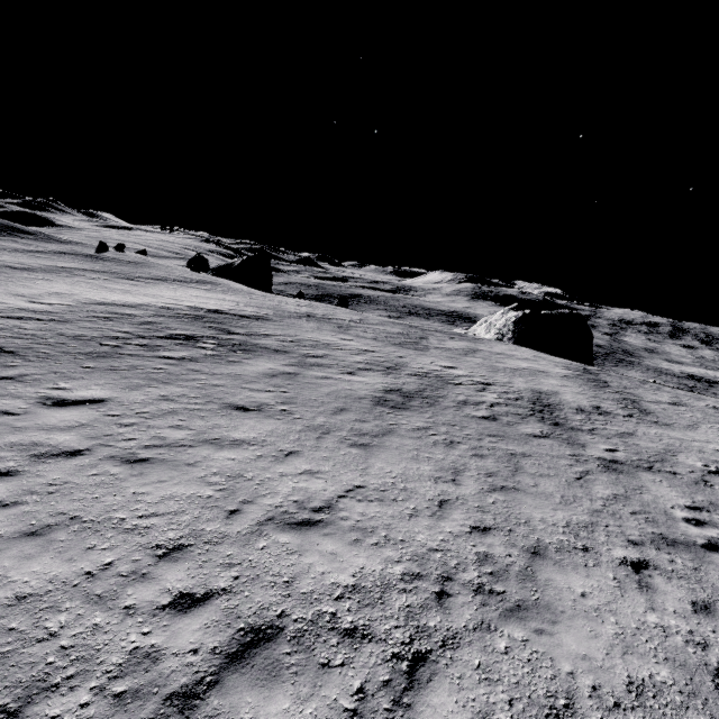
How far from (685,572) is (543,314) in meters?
42.5

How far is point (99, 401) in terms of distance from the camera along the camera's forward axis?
423 inches

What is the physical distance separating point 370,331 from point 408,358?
27.1ft

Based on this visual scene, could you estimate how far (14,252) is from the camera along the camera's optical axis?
4047 centimetres

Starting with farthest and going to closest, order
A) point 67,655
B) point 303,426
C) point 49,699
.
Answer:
point 303,426 > point 67,655 > point 49,699

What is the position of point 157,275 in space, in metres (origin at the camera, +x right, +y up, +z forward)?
(-24.24, 10.06, 43.22)

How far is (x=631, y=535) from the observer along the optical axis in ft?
28.9

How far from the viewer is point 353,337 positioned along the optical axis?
2819cm

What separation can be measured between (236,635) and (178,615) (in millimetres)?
875

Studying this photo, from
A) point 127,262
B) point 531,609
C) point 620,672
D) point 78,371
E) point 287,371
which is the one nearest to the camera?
point 620,672

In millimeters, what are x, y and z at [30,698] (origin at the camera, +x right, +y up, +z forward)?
(-3476, -3583, 3803)

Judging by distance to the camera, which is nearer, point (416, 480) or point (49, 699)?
point (49, 699)

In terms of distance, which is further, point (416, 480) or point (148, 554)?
point (416, 480)

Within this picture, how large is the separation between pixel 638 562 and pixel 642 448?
9.40 m

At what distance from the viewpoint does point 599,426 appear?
56.5 feet

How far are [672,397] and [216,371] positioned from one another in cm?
3128

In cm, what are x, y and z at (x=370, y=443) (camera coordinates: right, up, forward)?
(33, -262, 1126)

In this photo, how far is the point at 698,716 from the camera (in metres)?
4.85

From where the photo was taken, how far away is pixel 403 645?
508 centimetres

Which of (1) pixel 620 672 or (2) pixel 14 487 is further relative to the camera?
(2) pixel 14 487

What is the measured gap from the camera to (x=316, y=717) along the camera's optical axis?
4.08m

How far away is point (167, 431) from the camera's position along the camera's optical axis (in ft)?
31.9

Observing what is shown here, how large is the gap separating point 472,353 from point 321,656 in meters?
27.8
